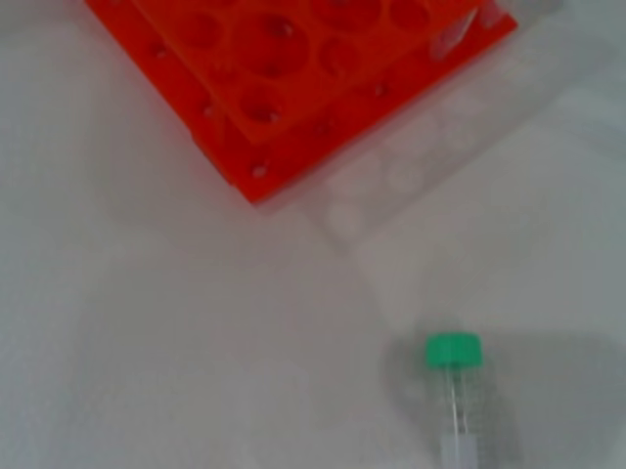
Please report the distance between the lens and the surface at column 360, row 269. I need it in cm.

The camera is 23.1cm from the surface at column 360, row 269.

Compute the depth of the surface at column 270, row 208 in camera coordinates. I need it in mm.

It's about 235mm away.

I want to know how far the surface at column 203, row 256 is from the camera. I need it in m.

It's about 0.224m away.

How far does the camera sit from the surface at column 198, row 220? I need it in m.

The surface at column 198, row 220 sits about 0.229m away.

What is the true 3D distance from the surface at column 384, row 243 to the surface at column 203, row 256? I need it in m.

About 0.071m apart.

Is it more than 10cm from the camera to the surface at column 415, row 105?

Yes.

